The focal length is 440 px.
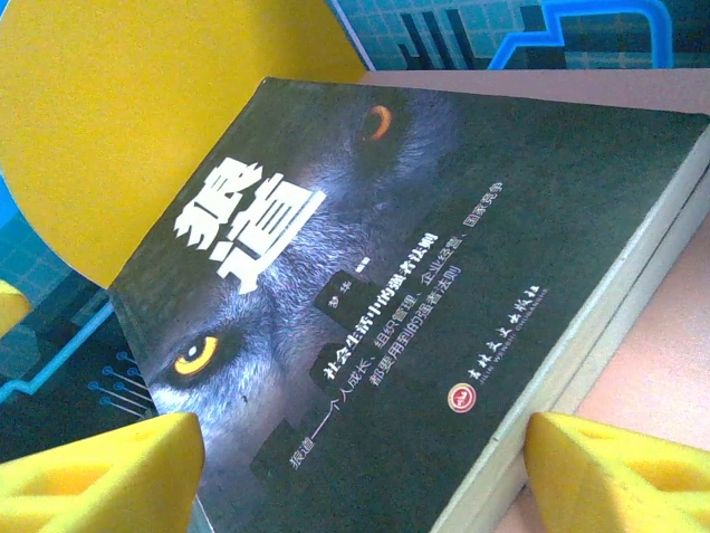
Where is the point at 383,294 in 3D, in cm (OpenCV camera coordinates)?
(0.8, 0.7, 11.6)

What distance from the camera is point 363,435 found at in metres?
0.097

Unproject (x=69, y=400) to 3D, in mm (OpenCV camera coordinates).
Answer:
(-515, 242, 779)

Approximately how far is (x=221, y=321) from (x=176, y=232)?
0.252 ft

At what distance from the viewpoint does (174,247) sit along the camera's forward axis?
20.1cm

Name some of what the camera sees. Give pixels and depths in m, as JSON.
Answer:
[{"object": "wolf-faced book", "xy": [389, 301], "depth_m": 0.114}]

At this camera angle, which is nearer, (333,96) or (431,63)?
(333,96)

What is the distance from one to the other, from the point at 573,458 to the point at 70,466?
0.274 ft

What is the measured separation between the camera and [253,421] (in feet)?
0.386

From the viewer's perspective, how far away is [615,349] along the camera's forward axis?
0.105 m

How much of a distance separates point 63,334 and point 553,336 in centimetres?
84.2

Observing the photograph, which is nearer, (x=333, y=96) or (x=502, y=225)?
(x=502, y=225)

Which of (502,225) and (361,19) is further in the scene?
(361,19)

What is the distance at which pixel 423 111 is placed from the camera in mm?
149

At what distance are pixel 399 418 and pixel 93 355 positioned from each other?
83.8cm

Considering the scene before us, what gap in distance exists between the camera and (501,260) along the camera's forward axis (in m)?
0.101

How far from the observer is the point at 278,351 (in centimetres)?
12.7

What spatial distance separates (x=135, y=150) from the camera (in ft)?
0.709
